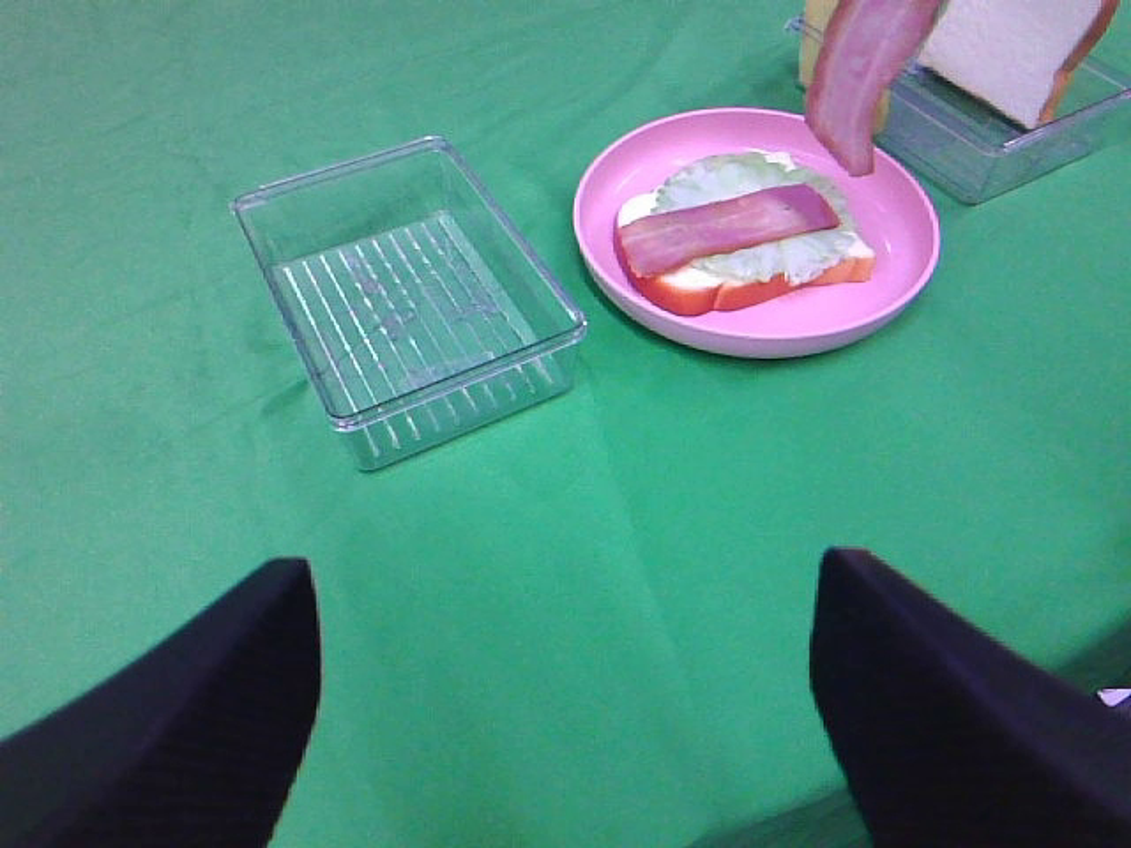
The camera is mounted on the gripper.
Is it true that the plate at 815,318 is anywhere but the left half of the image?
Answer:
yes
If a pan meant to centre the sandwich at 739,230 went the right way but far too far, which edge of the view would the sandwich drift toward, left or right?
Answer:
left
